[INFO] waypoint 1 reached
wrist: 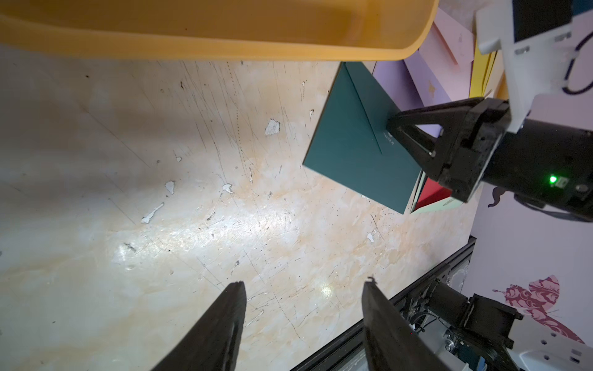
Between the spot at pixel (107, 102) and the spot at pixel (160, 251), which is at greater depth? the spot at pixel (160, 251)
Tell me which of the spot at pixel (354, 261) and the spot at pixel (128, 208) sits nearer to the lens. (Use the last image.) the spot at pixel (128, 208)
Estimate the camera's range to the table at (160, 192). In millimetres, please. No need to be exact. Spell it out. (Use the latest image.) one hundred twenty-nine millimetres
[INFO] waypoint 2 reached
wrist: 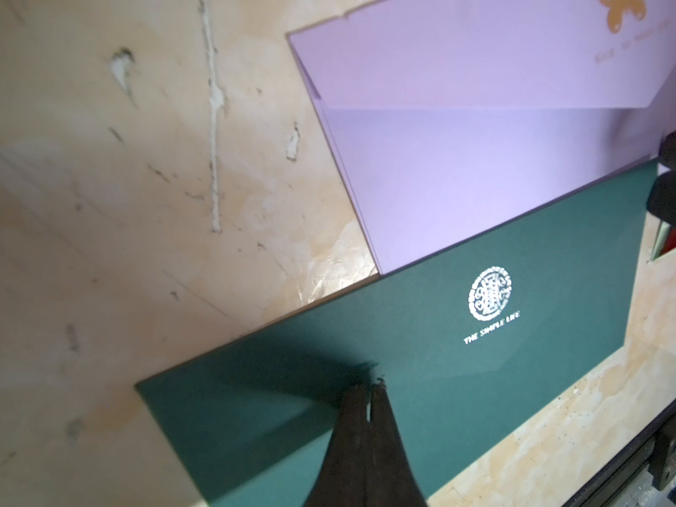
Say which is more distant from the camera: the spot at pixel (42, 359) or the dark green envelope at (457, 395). the dark green envelope at (457, 395)
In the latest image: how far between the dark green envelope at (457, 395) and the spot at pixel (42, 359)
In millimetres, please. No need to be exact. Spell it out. one hundred twenty-nine millimetres
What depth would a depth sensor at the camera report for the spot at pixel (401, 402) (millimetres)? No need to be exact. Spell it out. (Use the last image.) one hundred seven millimetres
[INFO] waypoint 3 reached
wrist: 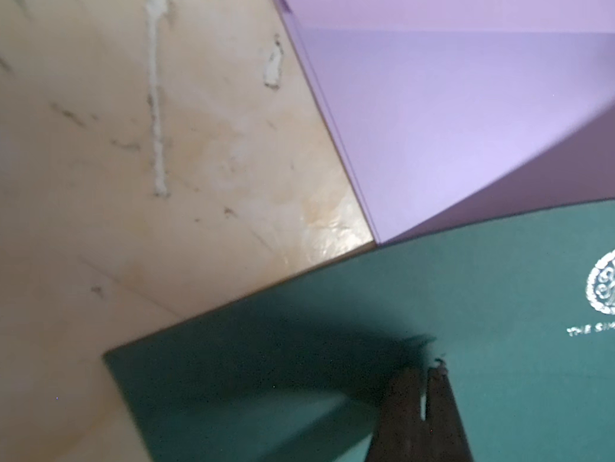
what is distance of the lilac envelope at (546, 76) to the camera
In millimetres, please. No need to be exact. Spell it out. eighty millimetres
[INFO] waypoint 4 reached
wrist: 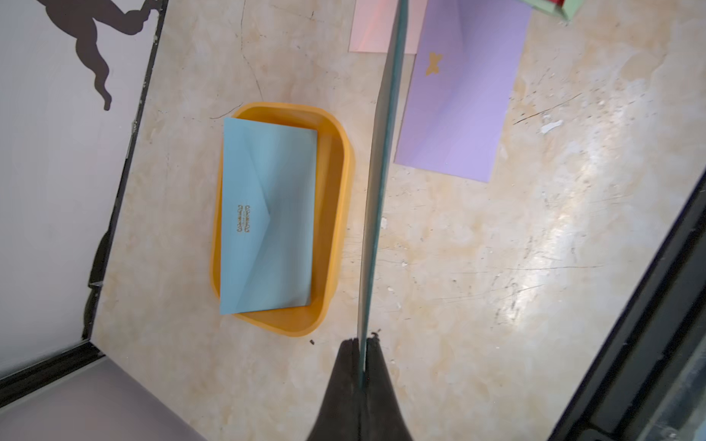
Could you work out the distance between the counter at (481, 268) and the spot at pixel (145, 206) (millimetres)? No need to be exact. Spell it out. five hundred thirty-one millimetres
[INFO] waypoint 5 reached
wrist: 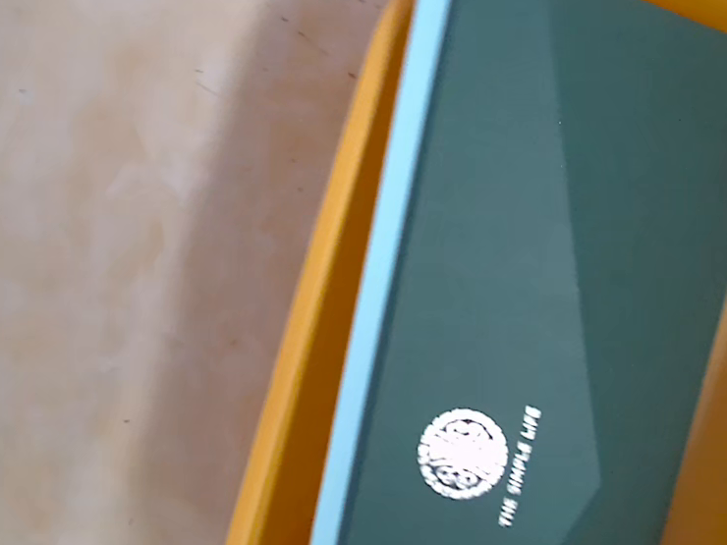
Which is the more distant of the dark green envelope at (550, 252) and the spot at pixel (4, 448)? the spot at pixel (4, 448)
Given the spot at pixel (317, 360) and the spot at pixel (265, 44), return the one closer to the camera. the spot at pixel (317, 360)
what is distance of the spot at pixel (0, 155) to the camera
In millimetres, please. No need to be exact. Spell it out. two hundred fifty-three millimetres
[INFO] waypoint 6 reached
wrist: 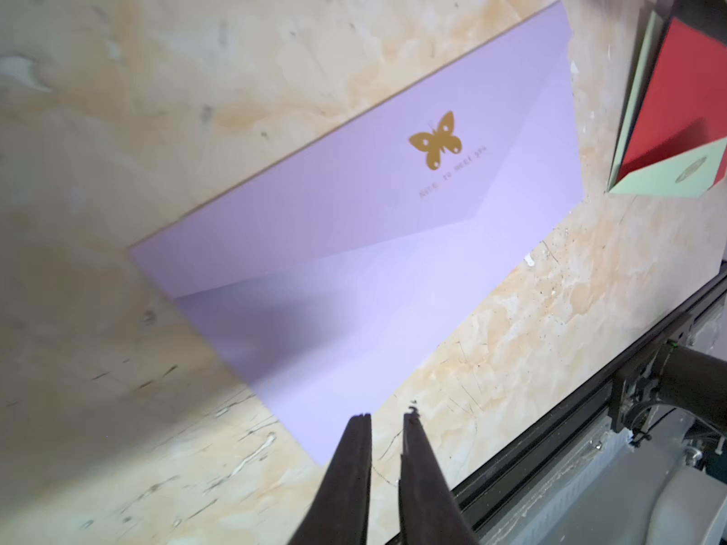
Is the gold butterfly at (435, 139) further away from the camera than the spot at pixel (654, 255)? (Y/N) N
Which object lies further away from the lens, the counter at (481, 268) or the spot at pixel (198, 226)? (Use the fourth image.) the spot at pixel (198, 226)
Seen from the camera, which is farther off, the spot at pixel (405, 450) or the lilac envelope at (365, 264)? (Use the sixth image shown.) the lilac envelope at (365, 264)
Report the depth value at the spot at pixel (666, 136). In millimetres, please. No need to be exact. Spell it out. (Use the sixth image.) two hundred twenty-nine millimetres
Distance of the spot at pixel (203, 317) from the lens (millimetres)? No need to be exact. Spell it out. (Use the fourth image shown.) four hundred twenty-three millimetres
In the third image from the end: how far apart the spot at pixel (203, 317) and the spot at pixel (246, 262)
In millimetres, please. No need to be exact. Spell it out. one hundred eighty-nine millimetres
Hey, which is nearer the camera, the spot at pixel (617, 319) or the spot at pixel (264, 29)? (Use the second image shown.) the spot at pixel (264, 29)
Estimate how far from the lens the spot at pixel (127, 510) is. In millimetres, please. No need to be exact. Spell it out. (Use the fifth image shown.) two hundred fifty-eight millimetres
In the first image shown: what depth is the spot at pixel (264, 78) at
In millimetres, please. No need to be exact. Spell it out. one hundred fifty-two millimetres
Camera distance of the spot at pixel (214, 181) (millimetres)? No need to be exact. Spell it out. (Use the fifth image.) two hundred thirty-eight millimetres
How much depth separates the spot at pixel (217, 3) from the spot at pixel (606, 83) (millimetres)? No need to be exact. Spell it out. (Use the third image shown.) twenty millimetres
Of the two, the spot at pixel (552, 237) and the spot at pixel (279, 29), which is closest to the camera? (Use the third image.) the spot at pixel (279, 29)
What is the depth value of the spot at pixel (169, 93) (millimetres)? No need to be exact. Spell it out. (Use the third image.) sixty-eight millimetres
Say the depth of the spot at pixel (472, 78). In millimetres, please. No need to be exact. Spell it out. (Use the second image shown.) eighty-one millimetres
